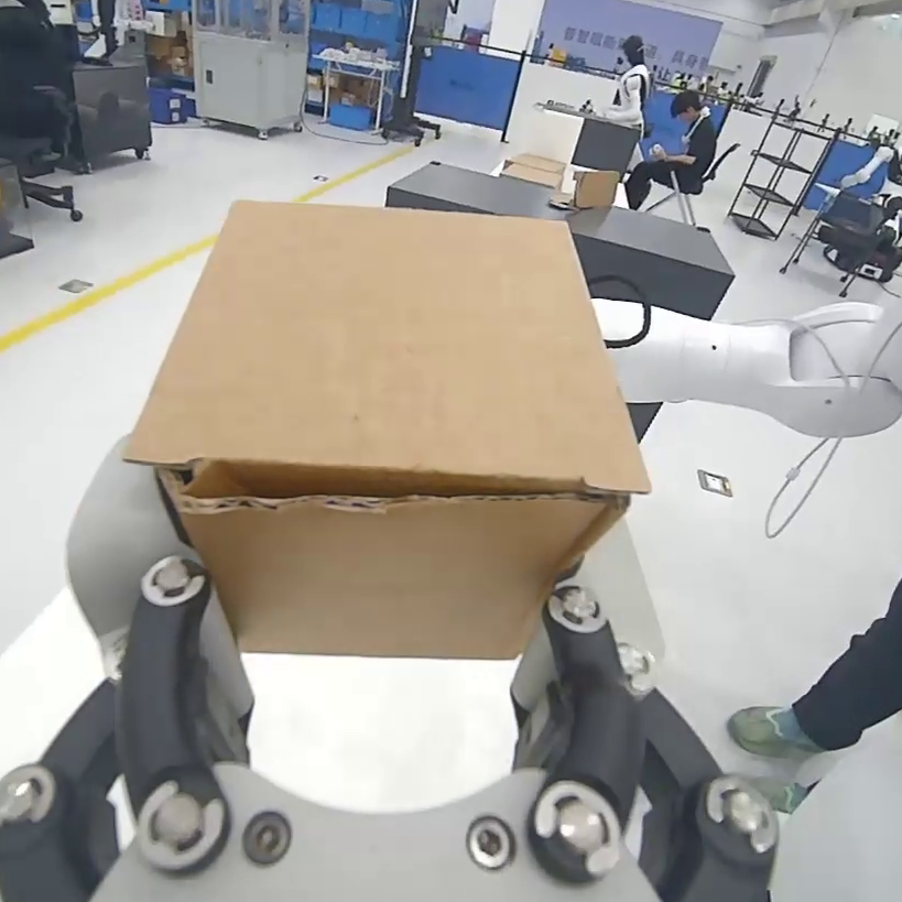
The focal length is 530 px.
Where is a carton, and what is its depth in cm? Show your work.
Position in the image: (379, 435)
Opposite edges: (137, 421), (636, 445)
Apparent size = √((636 − 137)² + (445 − 421)²) = 500 px
True size ≈ 8.0 cm
Distance from the camera = focal length × true size / apparent size = 530 × 8.0 / 500 = 8.5 cm
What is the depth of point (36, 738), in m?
0.448
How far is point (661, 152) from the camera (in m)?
4.284
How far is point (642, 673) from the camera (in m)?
0.086
